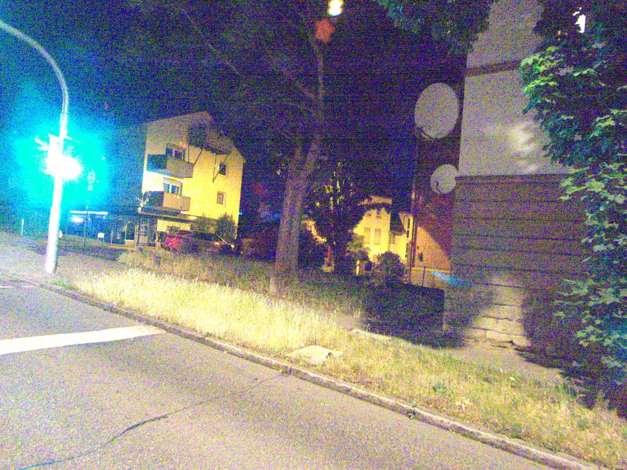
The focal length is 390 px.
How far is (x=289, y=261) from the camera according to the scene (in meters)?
12.0

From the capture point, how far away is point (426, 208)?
21.8 metres

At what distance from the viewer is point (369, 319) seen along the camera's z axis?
8133 millimetres

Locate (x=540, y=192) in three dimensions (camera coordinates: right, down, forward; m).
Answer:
(3.89, -0.69, 6.63)

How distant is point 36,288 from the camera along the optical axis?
7693 mm

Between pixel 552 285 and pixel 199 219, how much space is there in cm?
3143

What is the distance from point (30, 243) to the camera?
16644 mm

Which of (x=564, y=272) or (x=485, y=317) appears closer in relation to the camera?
(x=564, y=272)

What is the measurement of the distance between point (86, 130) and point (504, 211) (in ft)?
120

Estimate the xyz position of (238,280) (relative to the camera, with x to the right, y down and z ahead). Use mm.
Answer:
(-2108, 1229, 10830)

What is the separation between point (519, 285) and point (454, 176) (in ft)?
8.29

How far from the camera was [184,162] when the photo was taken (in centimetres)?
3105

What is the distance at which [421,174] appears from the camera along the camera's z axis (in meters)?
22.6

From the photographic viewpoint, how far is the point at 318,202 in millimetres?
21521

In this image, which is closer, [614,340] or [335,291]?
[614,340]

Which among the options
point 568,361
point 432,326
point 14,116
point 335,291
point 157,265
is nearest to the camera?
point 568,361

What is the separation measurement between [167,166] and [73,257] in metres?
17.8

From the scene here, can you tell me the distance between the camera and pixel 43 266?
10.4m

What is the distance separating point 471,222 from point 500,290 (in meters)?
1.28

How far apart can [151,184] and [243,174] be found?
34.7 feet

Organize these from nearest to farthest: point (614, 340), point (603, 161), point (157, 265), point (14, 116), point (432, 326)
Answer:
point (614, 340), point (603, 161), point (432, 326), point (157, 265), point (14, 116)

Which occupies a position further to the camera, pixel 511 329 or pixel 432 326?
pixel 432 326

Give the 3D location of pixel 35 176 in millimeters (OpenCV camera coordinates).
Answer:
(-27353, -5587, 38288)
